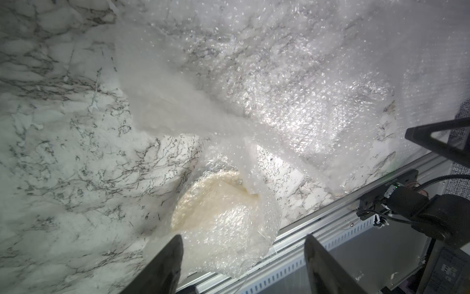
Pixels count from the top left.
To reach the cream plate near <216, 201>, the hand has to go left.
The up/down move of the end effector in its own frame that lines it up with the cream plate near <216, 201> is 70 millimetres down.
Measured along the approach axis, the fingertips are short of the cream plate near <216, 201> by 107 millimetres.
